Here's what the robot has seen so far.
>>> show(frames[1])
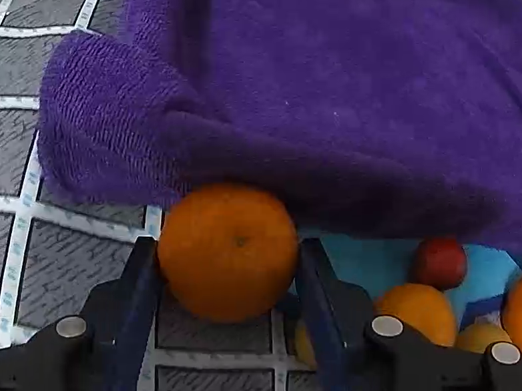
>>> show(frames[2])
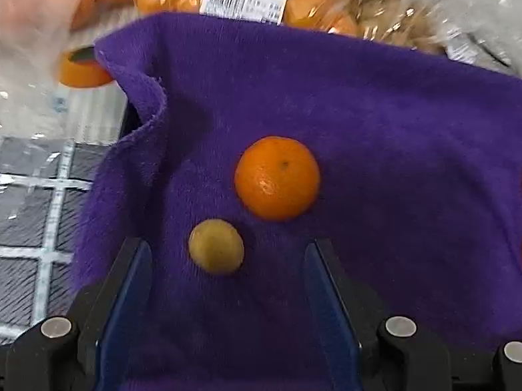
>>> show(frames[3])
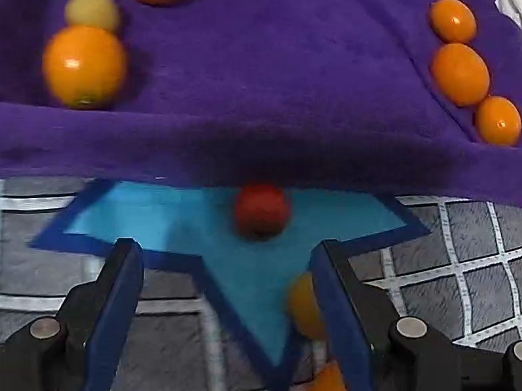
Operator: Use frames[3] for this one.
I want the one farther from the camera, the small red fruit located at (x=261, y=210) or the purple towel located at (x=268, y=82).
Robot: purple towel
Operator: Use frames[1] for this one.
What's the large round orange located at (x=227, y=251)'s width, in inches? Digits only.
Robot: 1.5
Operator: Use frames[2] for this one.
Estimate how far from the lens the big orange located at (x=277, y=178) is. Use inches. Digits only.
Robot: 7.4
